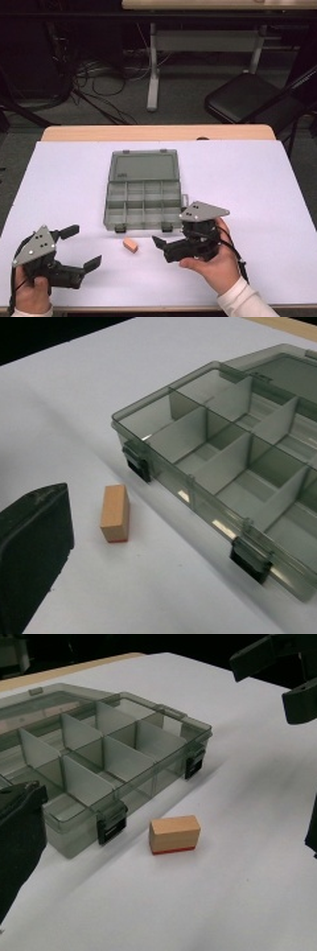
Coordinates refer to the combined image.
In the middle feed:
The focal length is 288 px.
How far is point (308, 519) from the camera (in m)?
0.209
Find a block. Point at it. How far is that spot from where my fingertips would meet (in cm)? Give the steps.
Where the fingertips would meet: pixel (205, 491), depth ≈ 11.2 cm
Block: pixel (116, 513), depth ≈ 19.5 cm
Forward = object depth − fingertip depth = 19.5 − 11.2 = 8.3 cm
Right of the fingertips ≈ -5.4 cm
Down from the fingertips ≈ 1.9 cm
Total distance = √(forward² + right² + down²) = √(8.3² + (-5.4)² + 1.9²) = 10.1 cm
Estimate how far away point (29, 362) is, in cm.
40.5
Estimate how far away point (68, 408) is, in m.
0.325
